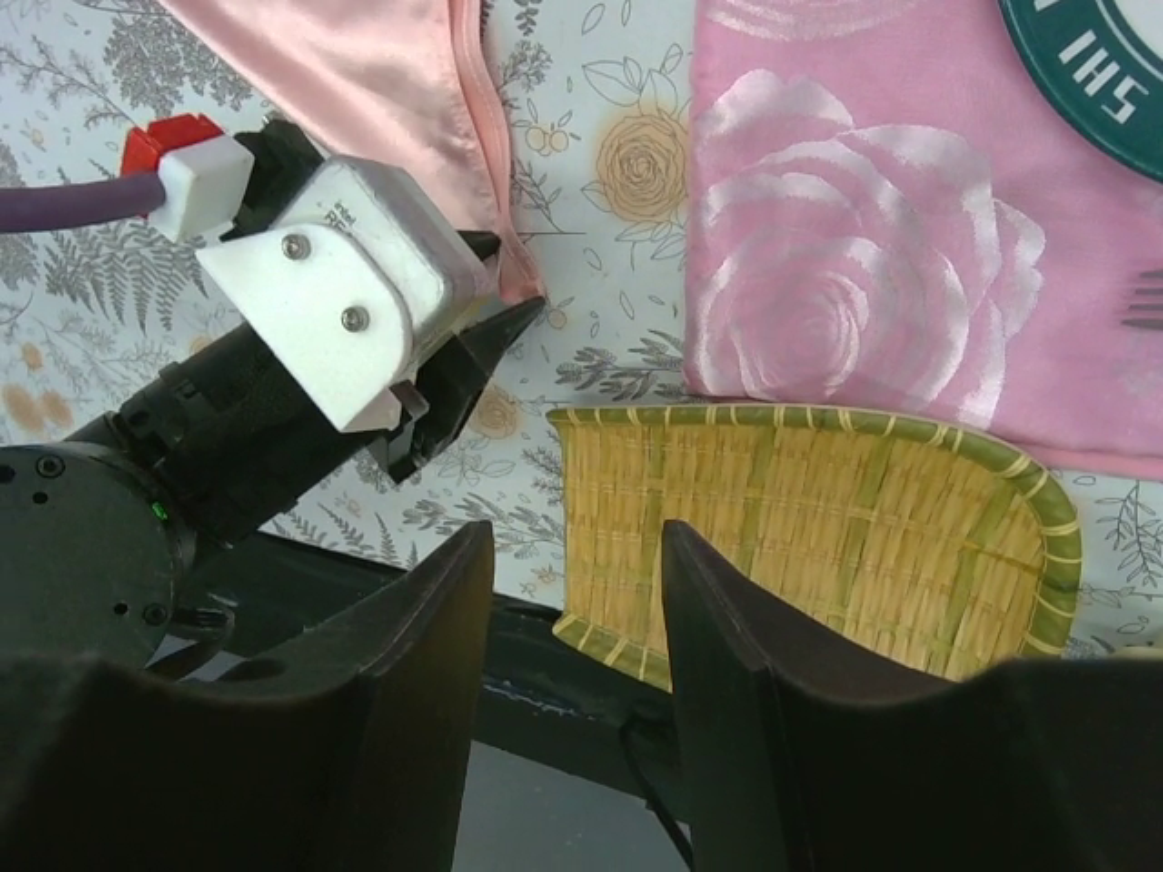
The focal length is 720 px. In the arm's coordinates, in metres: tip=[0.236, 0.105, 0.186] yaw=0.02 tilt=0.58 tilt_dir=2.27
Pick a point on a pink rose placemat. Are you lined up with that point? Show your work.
Pink rose placemat: pixel (914, 244)
Spot straight below the gripper: (726, 344)
Offset right in the picture ≈ 0.061 m
Offset up in the picture ≈ 0.039 m
Picture right, in the arm's axes = (cos(yaw), sin(yaw)) = (cos(0.02), sin(0.02)) = (1.000, 0.020)
Picture up, in the arm's axes = (-sin(yaw), cos(yaw)) = (-0.020, 1.000)
Move = offset right × picture right + offset up × picture up = 0.061 × (1.000, 0.020) + 0.039 × (-0.020, 1.000) = (0.060, 0.040) m
Target = tip + move = (0.236, 0.105) + (0.060, 0.040) = (0.296, 0.145) m
Distance to move = √(0.060² + 0.040²) = 0.072 m
Lined up (within 0.02 m)? 0.072 ≥ 0.02, so no
